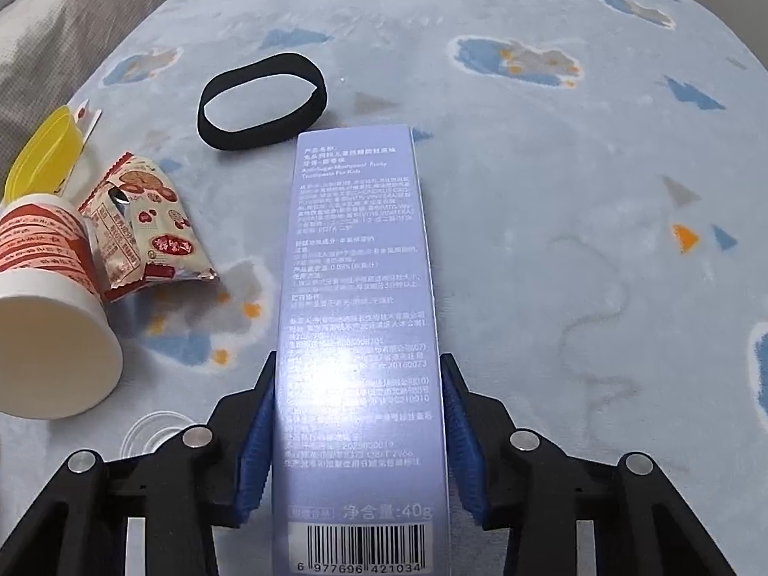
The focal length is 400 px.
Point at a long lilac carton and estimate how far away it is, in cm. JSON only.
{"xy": [355, 283], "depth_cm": 11.4}
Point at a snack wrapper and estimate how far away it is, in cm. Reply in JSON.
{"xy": [146, 230], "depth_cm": 13.8}
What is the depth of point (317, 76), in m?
0.174
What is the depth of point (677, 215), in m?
0.148
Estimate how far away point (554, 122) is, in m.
0.185
